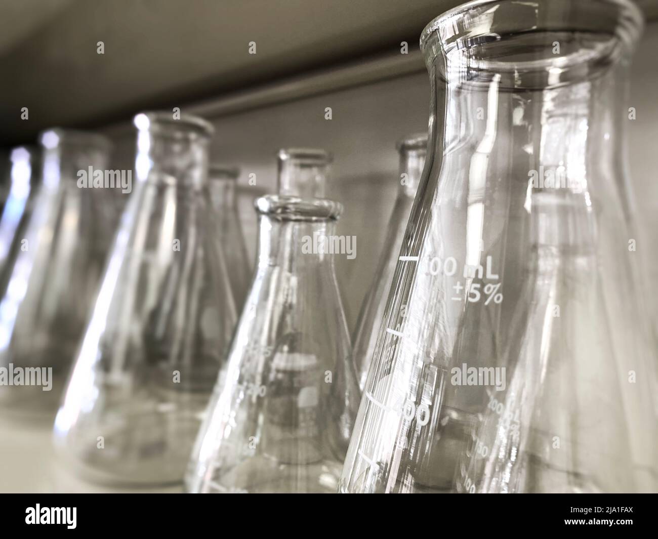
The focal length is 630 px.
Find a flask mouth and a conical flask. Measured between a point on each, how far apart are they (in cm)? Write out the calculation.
Flask mouth: at (297, 208), depth ≈ 22.5 cm
Conical flask: at (152, 320), depth ≈ 31.5 cm
Offset across the image ≈ 9.0 cm
Depth offset = 31.5 - 22.5 = 9.0 cm
Distance = √(offset across the image² + depth offset²) = √(9.0² + 9.0²) = 12.7 cm
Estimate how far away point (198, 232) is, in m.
0.324
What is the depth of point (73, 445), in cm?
29.0
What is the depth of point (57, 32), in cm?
30.8
